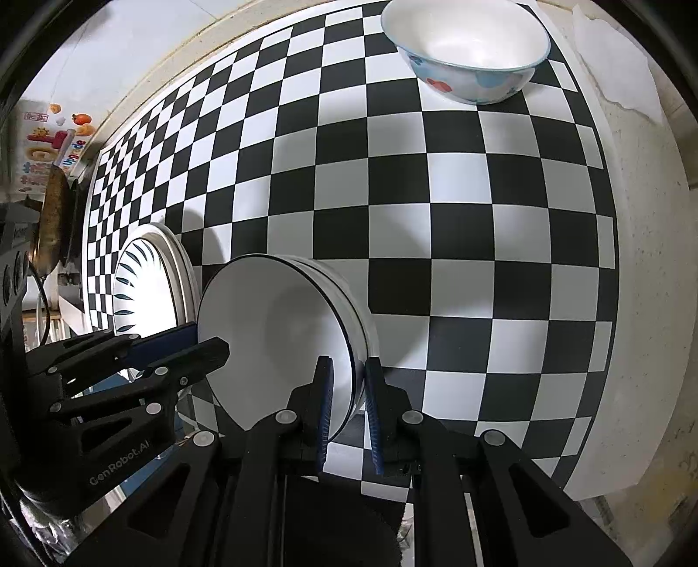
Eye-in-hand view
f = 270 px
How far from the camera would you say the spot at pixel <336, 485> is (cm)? 20.7 cm
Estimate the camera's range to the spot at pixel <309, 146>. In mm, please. 194 mm
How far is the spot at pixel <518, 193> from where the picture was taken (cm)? 14.4 cm
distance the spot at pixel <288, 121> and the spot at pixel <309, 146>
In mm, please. 40 mm
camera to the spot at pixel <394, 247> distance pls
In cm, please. 17.7 cm
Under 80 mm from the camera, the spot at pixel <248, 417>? no
